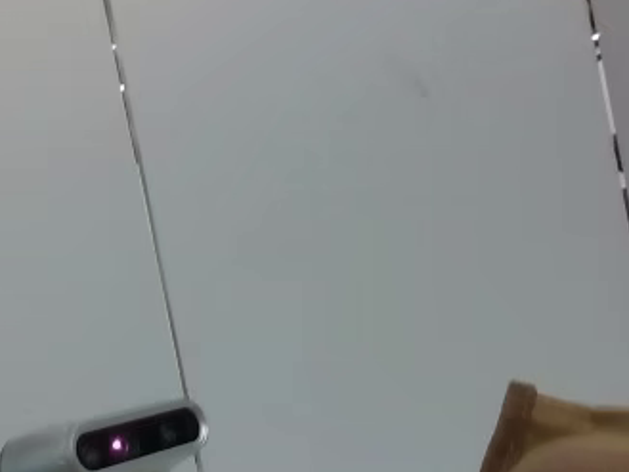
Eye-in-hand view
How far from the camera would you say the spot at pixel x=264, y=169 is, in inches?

About 37.4 in

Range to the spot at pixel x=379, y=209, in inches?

About 38.3 in

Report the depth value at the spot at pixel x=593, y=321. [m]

About 1.013 m

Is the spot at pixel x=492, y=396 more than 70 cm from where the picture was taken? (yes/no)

Yes

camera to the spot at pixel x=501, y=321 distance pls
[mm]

About 993 mm

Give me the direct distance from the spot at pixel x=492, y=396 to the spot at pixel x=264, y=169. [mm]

About 275 mm

